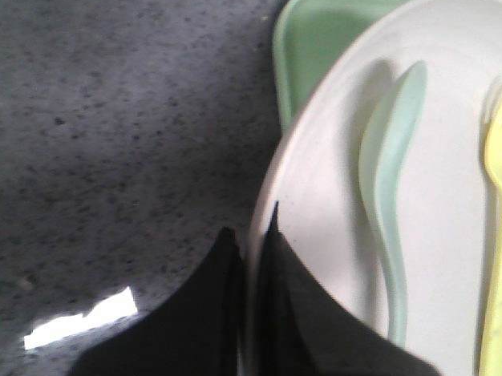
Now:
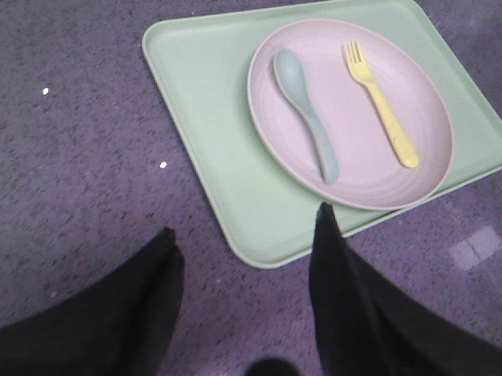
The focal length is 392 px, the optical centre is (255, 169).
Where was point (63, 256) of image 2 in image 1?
out of view
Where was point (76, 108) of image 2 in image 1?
[130, 140]
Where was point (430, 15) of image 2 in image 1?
out of view
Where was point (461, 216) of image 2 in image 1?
out of view
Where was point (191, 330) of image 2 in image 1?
out of view
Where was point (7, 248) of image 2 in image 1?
out of view
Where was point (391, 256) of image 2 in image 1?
out of view
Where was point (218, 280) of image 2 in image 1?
out of view
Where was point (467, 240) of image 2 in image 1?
out of view
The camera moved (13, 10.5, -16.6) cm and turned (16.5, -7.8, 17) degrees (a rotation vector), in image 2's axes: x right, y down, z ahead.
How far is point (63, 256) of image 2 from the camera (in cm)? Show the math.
Same point in image 1: out of view, so can't triangulate
Depth ≈ 29.3 cm
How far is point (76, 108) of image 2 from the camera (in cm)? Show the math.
Same point in image 1: (130, 140)
Lens distortion: small
Without the rotation = (130, 140) rotated by (-16.5, 7.8, -17) degrees = (197, 282)
Shift in y = 282 - 108 = 174 px
Pixels from centre = 282 - 169 = 113 px
Depth = (focal length × move down - pixels from centre × move ahead) / shift = (392 × 10.5 - 113 × (-16.6)) / 174 = (4116 - (-1875.8)) / 174 = 5991.8 / 174 = 34.4 cm
